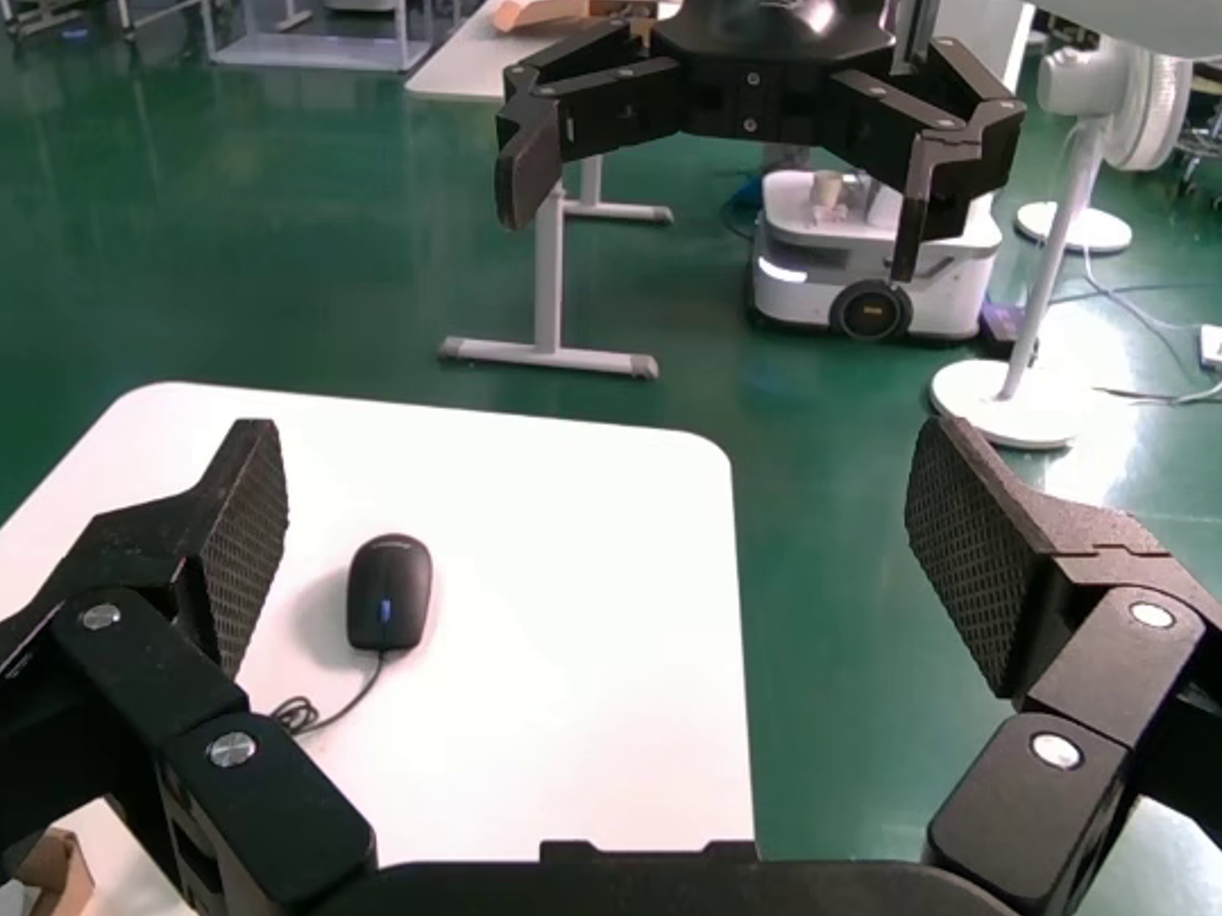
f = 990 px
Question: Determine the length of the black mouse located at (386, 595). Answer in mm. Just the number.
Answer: 84

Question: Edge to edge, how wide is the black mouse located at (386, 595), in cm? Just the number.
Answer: 5.9

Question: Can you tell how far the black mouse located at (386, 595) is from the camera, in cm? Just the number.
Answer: 71.1

